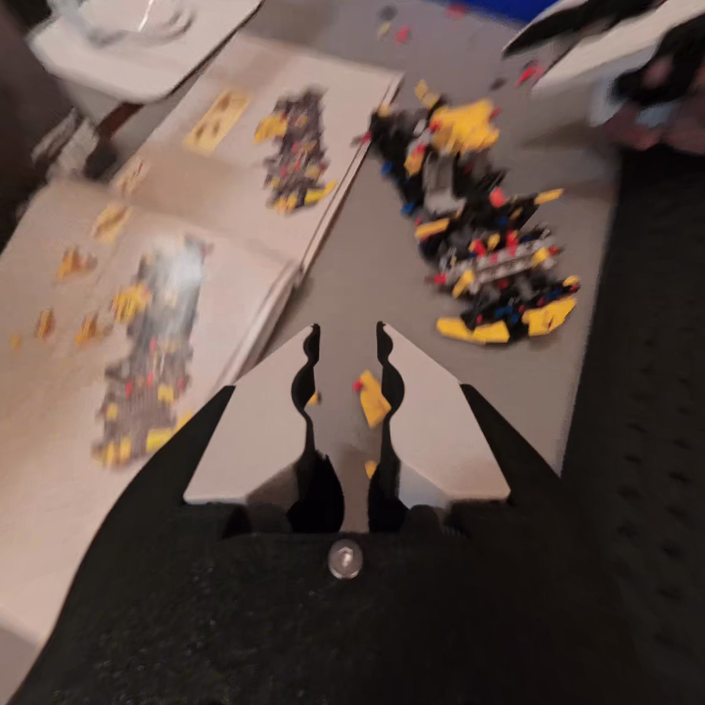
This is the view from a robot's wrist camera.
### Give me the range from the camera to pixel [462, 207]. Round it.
0.23m.

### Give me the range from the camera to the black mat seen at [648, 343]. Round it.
0.21m.

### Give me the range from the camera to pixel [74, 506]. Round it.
0.18m.

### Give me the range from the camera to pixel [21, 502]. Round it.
0.18m.

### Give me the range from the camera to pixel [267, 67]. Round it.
0.32m.

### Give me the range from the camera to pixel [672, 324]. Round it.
0.21m.

